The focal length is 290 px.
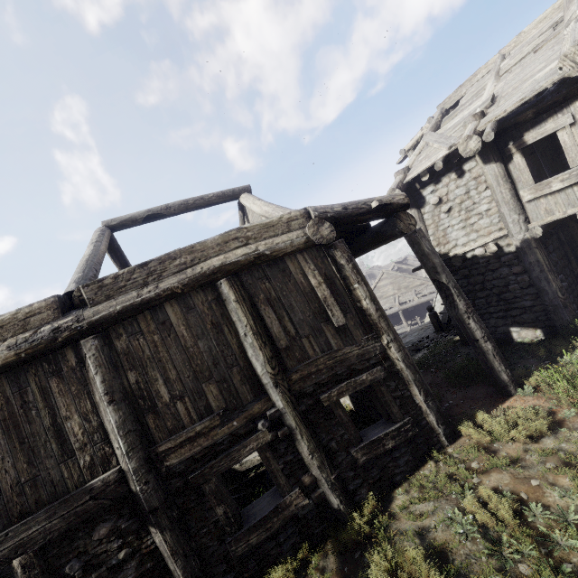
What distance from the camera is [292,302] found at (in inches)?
219

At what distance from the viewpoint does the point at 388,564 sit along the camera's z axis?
3805mm

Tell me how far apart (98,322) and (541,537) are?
679cm

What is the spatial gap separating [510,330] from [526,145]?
512 centimetres

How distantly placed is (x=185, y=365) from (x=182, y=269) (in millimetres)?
1680

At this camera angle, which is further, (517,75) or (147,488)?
(517,75)

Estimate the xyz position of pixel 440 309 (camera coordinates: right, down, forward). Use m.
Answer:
(9.48, 1.27, 18.11)

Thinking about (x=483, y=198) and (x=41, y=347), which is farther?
(x=483, y=198)

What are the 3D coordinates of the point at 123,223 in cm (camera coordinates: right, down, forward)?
(-545, -215, 951)

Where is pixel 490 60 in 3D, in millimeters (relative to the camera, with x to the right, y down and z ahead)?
(7568, -8550, 10836)

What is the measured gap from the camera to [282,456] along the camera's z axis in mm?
5000

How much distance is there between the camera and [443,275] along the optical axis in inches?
252

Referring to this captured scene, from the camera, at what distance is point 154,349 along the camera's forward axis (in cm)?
486

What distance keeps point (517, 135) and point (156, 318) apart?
31.8 feet

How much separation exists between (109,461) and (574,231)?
13.8m

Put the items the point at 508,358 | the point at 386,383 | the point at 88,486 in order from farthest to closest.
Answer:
1. the point at 508,358
2. the point at 386,383
3. the point at 88,486

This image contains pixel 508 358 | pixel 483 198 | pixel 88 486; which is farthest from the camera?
pixel 483 198

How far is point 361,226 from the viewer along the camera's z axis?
310 inches

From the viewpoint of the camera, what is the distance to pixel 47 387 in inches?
175

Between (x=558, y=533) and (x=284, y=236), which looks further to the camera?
(x=284, y=236)

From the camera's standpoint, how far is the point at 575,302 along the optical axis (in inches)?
310

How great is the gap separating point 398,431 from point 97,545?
5.15 meters

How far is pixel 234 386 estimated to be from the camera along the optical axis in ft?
16.7
